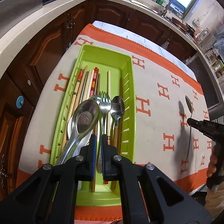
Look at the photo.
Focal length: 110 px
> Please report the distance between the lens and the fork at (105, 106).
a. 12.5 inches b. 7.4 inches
b
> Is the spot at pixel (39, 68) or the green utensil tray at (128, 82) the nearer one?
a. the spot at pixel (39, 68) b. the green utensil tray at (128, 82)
b
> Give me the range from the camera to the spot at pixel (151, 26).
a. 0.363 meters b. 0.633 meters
b
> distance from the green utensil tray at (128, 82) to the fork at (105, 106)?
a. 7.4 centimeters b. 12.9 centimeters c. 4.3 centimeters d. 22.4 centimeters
a
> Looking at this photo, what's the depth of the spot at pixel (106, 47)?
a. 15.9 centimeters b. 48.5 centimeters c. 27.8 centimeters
c
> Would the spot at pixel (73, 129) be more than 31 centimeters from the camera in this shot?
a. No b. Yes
a
